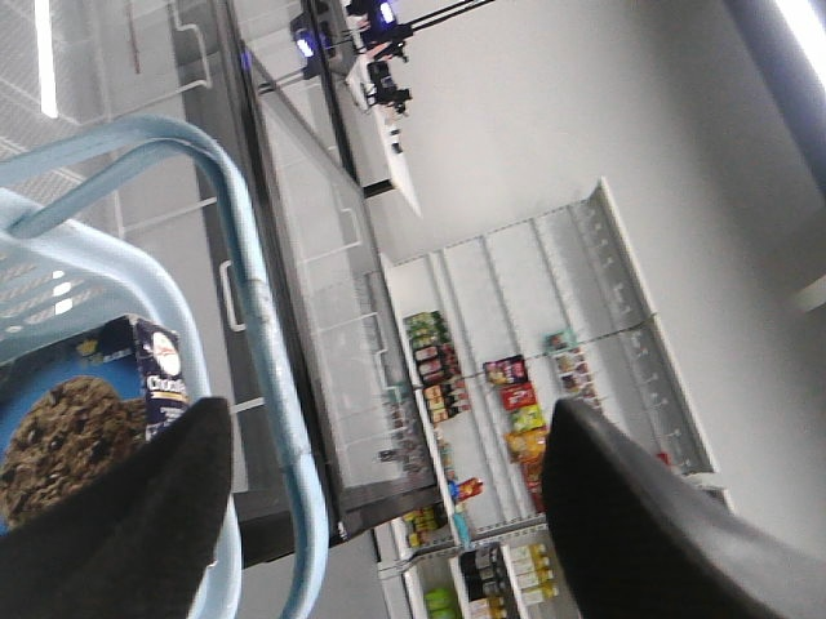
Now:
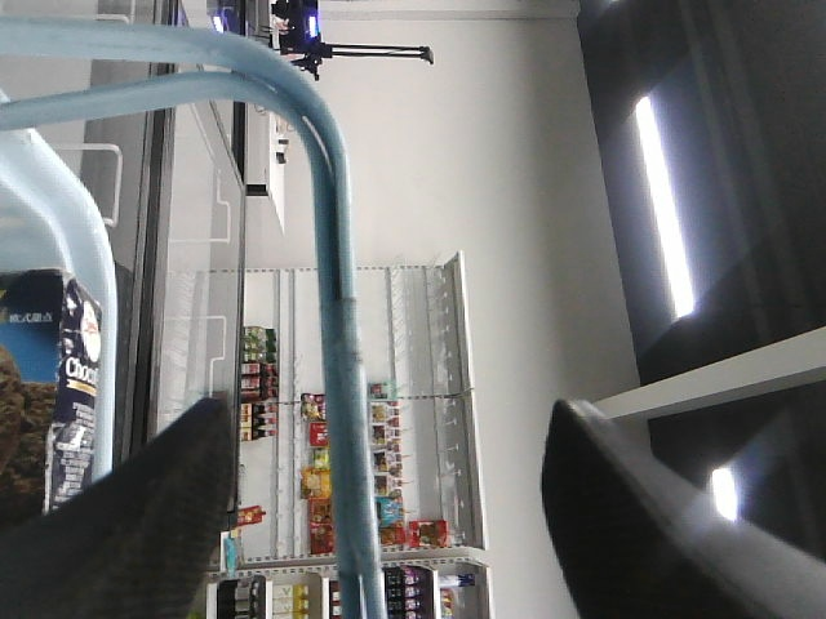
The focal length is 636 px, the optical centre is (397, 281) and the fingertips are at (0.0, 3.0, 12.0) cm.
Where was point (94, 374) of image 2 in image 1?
[177, 384]
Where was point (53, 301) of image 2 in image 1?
[129, 338]
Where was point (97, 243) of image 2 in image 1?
[165, 286]
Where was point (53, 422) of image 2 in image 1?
[148, 424]
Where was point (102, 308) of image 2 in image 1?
[180, 334]
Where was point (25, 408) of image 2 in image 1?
[128, 419]
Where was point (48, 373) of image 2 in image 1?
[136, 391]
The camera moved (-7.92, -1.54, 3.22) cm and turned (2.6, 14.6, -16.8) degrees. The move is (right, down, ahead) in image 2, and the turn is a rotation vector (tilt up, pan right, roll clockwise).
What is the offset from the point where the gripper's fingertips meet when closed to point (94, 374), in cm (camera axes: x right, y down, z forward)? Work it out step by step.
Match in image 1: (177, 384)
Lens distortion: small
With the camera's turn undone = (177, 384) rotated by (-2.6, -14.6, 16.8) degrees = (-56, 326)
Parallax in x = -56 - 94 = -150 px
Pixels from centre = -56 - 397 = -453 px
Depth = (focal length * move right - pixels from centre * move ahead) / parallax = (636 * (-7.92) - (-453) * 3.22) / (-150) = (-5037.12 - (-1458.66)) / (-150) = -3578.46 / (-150) = 23.9 cm
Right of the camera = (x - centre x) * depth / focal length = (94 - 397) * 23.9 / 636 = -11.4 cm
Down from the camera = (y - centre y) * depth / focal length = (374 - 281) * 23.9 / 636 = 3.5 cm
From the fingertips = (right, down, depth) - fingertips = (-11.4, 3.5, 23.9) - (0.0, 3.0, 12.0) = (-11.4, 0.5, 11.9) cm
Would closing now pinch that exact spot? no
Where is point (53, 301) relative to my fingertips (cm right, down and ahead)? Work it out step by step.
Match in image 1: (129, 338)
Lens distortion: small
With the camera's turn undone = (129, 338) rotated by (-2.6, -14.6, 16.8) degrees = (-100, 259)
Parallax in x = -100 - 53 = -153 px
Pixels from centre = -100 - 397 = -497 px
Depth = (focal length * move right - pixels from centre * move ahead) / parallax = (636 * (-7.92) - (-497) * 3.22) / (-153) = (-5037.12 - (-1600.34)) / (-153) = -3436.78 / (-153) = 22.5 cm
Right of the camera: about -12.0 cm
Down from the camera: about 0.7 cm
From the fingertips = (right, down, depth) - fingertips = (-12.0, 0.7, 22.5) - (0.0, 3.0, 12.0) = (-12.0, -2.3, 10.5) cm
Would closing now pinch that exact spot? no
